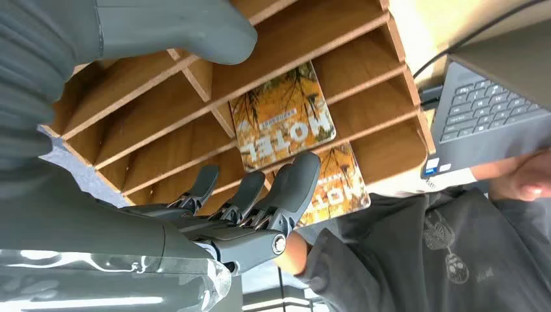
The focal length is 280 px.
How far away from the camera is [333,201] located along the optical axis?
14.3cm

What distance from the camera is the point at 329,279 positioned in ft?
1.702

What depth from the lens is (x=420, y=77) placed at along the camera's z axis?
285mm

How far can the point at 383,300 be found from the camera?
537 mm

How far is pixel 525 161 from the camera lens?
1.423 feet
